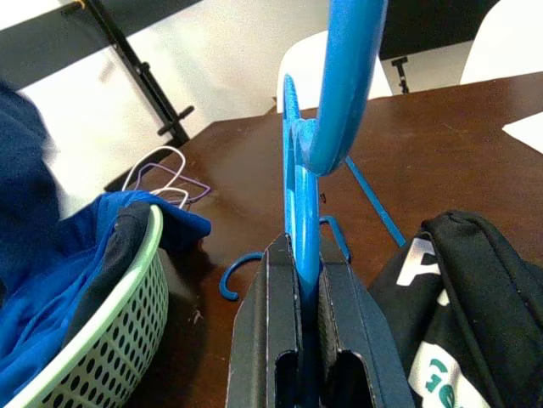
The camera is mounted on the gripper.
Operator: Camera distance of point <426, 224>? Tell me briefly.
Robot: Somewhere near 241 mm.
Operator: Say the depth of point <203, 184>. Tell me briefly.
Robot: Somewhere near 579 mm.
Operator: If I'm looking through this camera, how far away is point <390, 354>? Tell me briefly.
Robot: 64 mm or so.
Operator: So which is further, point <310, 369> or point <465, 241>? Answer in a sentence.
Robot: That would be point <465, 241>.
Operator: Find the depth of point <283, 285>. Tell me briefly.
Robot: Around 76 mm.
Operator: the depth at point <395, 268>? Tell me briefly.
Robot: Roughly 237 mm.
